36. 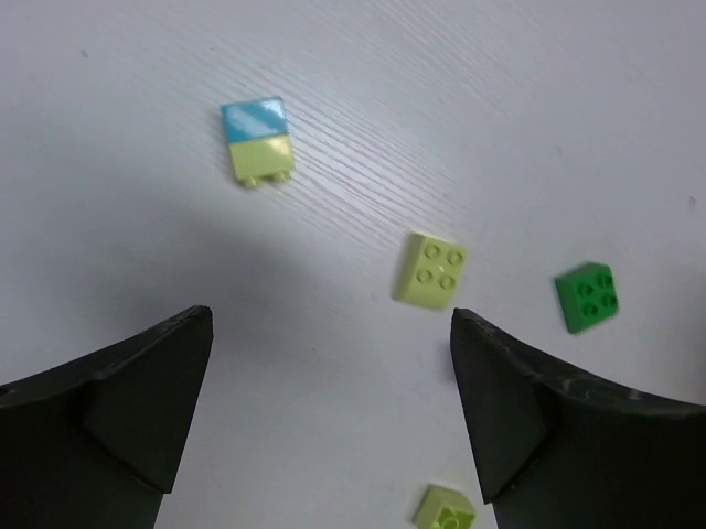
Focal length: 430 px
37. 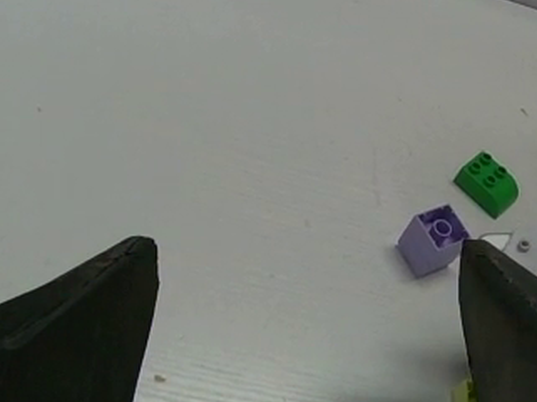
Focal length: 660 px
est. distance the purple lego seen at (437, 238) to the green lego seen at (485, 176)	0.097 metres
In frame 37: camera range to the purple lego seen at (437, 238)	0.460 metres
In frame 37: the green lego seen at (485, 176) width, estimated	0.052 metres
